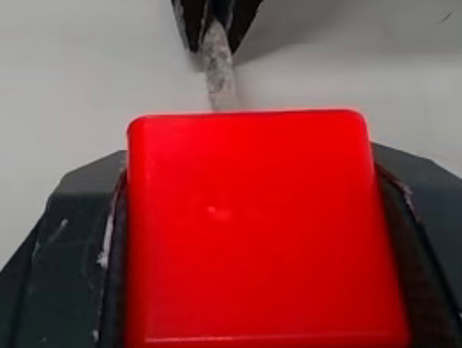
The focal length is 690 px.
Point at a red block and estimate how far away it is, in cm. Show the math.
Position in the image: (265, 311)
Endpoints: (128, 273), (394, 264)
Span in the image = √((394 − 128)² + (273 − 264)²) = 266 px
Actual span ≈ 2.8 cm
Depth = focal length × actual span ÷ span in the image = 690 × 2.8 ÷ 266 = 7.3 cm
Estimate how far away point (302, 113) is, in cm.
8.5
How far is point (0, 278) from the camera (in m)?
0.07
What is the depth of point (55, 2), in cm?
12.9
